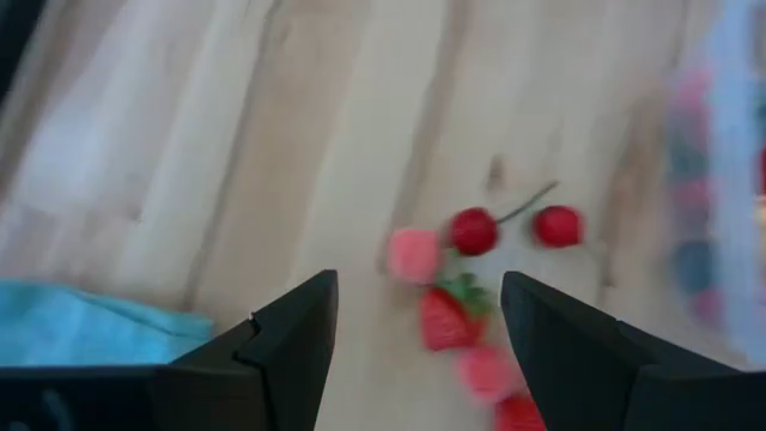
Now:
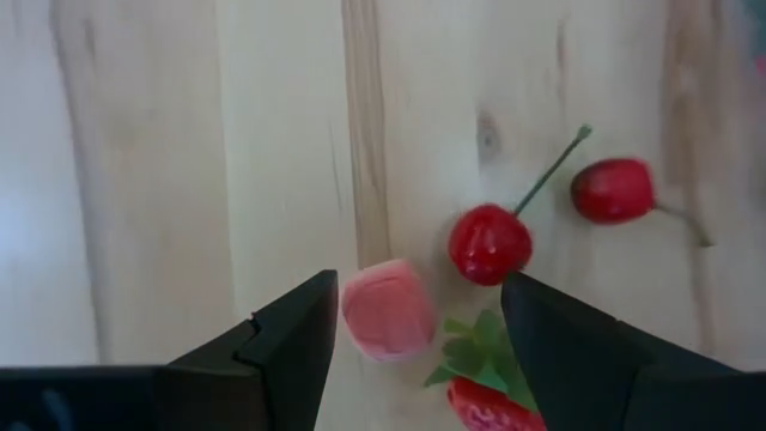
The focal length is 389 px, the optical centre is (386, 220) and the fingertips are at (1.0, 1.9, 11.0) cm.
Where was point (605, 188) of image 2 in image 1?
[551, 222]
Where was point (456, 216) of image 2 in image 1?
[460, 211]
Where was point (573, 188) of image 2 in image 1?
[534, 217]
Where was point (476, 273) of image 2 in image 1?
[462, 244]
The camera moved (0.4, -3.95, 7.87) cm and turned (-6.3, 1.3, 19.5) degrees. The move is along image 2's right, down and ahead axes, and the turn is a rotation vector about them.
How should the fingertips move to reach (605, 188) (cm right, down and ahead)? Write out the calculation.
Match in image 1: (551, 222)
Lens distortion: small
Corrected for the turn = (551, 222) rotated by (6.3, -1.3, -19.5) degrees = (527, 126)
Shift in x = 527 − 605 = -78 px
Pixels from centre = 527 − 386 = 141 px
Depth = (focal length × move right − pixels from centre × move ahead) / shift = (389 × 0.4 − 141 × 7.87) / (-78) = (155.6 − 1109.67) / (-78) = -954.07 / (-78) = 12.2 cm
Right of the camera = (x − centre x) × depth / focal length = (605 − 386) × 12.2 / 389 = 6.9 cm
Down from the camera = (y − centre y) × depth / focal length = (188 − 220) × 12.2 / 389 = -1.0 cm
Offset = (right, down, depth) − fingertips = (6.9, -1.0, 12.2) − (1.0, 1.9, 11.0) = (5.9, -2.9, 1.2) cm
Is that point where the fingertips would close? no
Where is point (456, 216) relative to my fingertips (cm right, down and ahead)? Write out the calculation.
Match in image 1: (460, 211)
Lens distortion: small
Corrected for the turn = (460, 211) rotated by (6.3, -1.3, -19.5) degrees = (437, 146)
Shift in y = 146 − 216 = -70 px
Pixels from centre = 146 − 220 = -74 px
Depth = (focal length × move down − pixels from centre × move ahead) / shift = (389 × (-3.95) − (-74) × 7.87) / (-70) = (-1536.55 − (-582.38)) / (-70) = -954.17 / (-70) = 13.6 cm
Right of the camera = (x − centre x) × depth / focal length = (456 − 386) × 13.6 / 389 = 2.4 cm
Down from the camera = (y − centre y) × depth / focal length = (216 − 220) × 13.6 / 389 = -0.1 cm
Offset = (right, down, depth) − fingertips = (2.4, -0.1, 13.6) − (1.0, 1.9, 11.0) = (1.4, -2.0, 2.6) cm
Is that point where the fingertips would close? no
